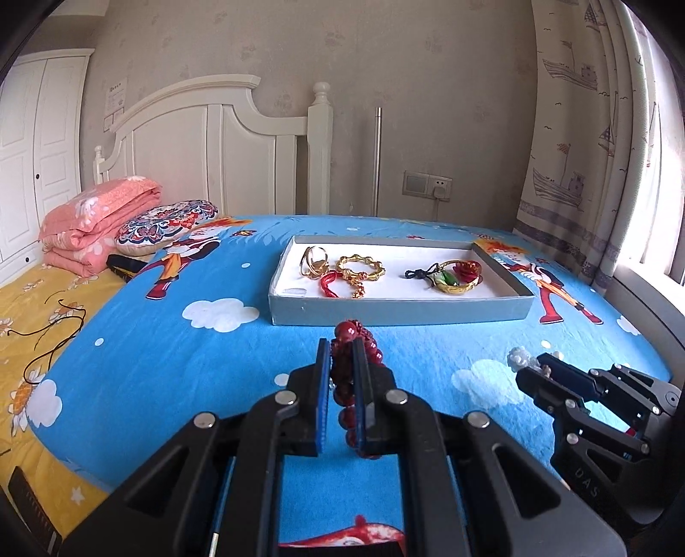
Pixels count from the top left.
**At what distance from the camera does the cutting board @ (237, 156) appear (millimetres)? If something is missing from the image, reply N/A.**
N/A

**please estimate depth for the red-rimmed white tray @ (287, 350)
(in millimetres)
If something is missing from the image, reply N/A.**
N/A

**Compute the depth of the grey tray @ (398, 309) in camera coordinates. (in millimetres)
If something is missing from the image, reply N/A.**
around 243 millimetres

